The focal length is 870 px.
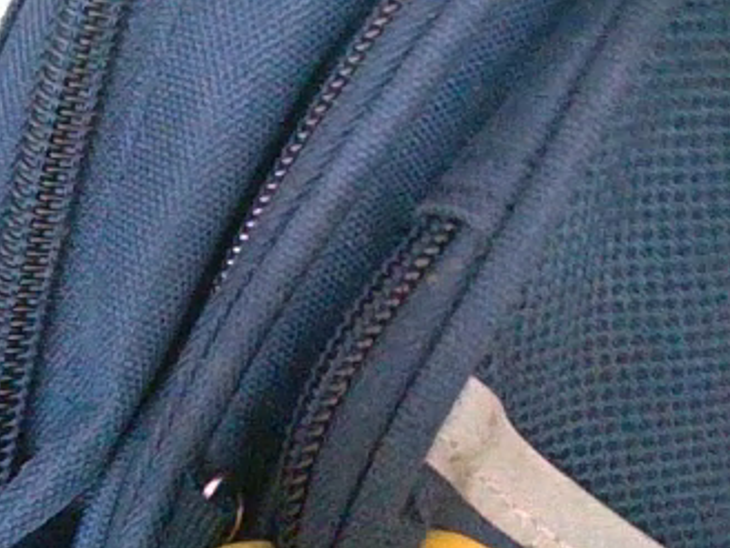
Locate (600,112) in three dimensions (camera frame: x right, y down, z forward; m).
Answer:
(0.024, -0.016, 0.089)

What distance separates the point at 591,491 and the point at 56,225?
0.065 metres

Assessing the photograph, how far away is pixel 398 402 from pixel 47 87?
0.162ft

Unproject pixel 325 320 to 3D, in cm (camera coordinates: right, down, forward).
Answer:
(-0.4, 0.5, 9.2)

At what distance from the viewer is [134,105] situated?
93mm

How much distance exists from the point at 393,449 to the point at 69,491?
1.41 inches

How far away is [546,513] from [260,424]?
1.28 inches

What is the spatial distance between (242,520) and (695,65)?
0.070 metres

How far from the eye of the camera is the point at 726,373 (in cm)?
10.1

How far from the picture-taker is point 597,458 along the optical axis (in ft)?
0.318

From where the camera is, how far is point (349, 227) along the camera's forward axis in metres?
0.090

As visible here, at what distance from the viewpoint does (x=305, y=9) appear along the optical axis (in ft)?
0.304

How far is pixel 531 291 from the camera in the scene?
0.298 ft

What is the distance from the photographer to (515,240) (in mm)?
86

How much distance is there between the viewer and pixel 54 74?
9.0cm

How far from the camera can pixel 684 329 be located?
9.8cm

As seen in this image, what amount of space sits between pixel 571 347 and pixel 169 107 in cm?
5.0

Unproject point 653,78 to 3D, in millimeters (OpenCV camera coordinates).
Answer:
(30, -21, 93)
